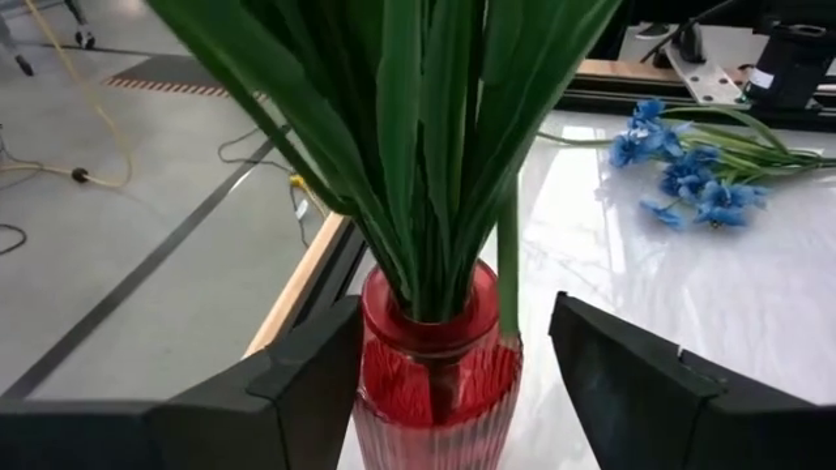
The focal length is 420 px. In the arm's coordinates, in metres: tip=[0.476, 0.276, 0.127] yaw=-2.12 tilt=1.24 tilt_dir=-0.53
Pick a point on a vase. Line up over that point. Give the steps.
Vase: pixel (435, 366)
Where the gripper would land: below the picture
Offset right in the picture ~ -0.007 m
Offset up in the picture ~ -0.016 m (as if seen from straight overhead; perspective puts the point's pixel above the landing spot)
Picture right, in the arm's axes = (cos(yaw), sin(yaw)) = (cos(-2.12), sin(-2.12)) = (-0.522, -0.853)
Picture up, in the arm's axes = (-sin(yaw), cos(yaw)) = (0.853, -0.522)
Move = offset right * picture right + offset up * picture up = -0.007 * (-0.522, -0.853) + (-0.016) * (0.853, -0.522) = (-0.010, 0.014) m
New position = tip + move = (0.476, 0.276) + (-0.010, 0.014) = (0.466, 0.290) m
Distance to move = sqrt((-0.010)**2 + 0.014**2) = 0.017 m
Lined up before moving (within 0.02 m)? 0.017 < 0.02, so yes
